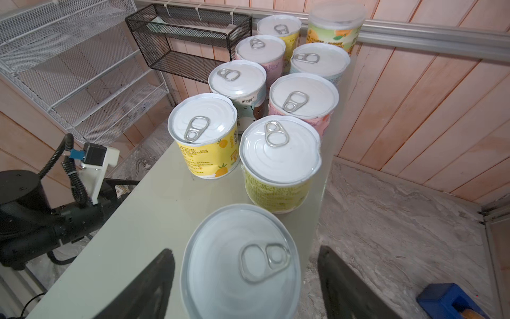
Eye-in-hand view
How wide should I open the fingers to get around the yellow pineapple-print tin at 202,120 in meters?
Approximately 0.064 metres.
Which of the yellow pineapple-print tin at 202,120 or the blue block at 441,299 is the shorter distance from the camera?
The yellow pineapple-print tin.
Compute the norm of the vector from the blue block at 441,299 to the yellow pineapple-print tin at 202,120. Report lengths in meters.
Approximately 0.558 metres.
